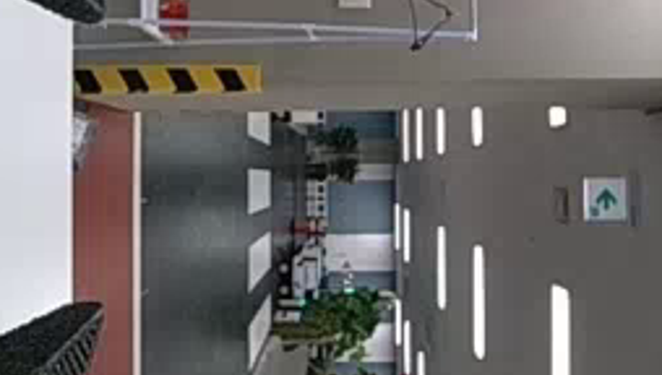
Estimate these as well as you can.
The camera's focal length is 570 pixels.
**What's the depth to the spot at column 564, row 238, in m? Reply in plain English.**
Somewhere near 4.02 m.

**How far does the spot at column 467, row 134 lie from the point of view of this shot, in m? Reply in plain English.**
Somewhere near 6.94 m.

**Depth estimate for the spot at column 605, row 194, please. Measure in m. Reply in plain English.**
That's 3.02 m.

**Camera-to-spot at column 152, row 337 range, in m? Reply in plain English.**
I'd say 3.38 m.

